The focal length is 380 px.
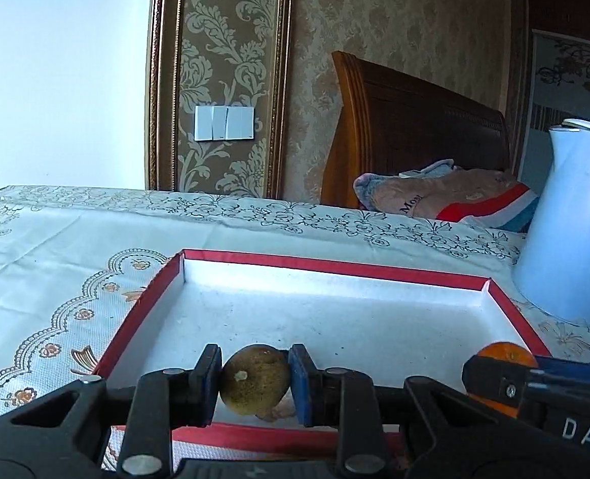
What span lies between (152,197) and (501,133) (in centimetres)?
246.8

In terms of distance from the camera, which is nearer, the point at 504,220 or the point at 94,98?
the point at 94,98

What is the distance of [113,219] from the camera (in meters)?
0.484

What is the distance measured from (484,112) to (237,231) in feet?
7.020

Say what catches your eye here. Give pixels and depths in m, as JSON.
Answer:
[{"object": "red tray", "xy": [137, 315], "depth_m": 0.250}, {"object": "small brownish-green fruit", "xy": [255, 385], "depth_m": 0.128}]

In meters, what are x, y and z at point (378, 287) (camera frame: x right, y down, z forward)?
(0.080, 0.045, 0.355)

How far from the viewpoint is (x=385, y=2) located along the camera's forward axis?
1.259 meters

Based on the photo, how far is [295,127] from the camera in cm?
116.4

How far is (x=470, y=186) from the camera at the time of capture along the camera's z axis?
139.8 cm

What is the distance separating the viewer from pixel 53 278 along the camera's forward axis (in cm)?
32.4

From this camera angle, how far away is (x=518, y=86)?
2460mm

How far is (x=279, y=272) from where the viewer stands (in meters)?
0.348

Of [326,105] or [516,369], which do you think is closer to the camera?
[516,369]

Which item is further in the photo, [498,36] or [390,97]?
[498,36]

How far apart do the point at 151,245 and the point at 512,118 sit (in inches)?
117.14

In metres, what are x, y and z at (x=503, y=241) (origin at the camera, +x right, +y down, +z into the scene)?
(0.367, -0.002, 0.595)

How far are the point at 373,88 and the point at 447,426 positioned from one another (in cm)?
131.2

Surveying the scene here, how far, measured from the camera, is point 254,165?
1049 millimetres
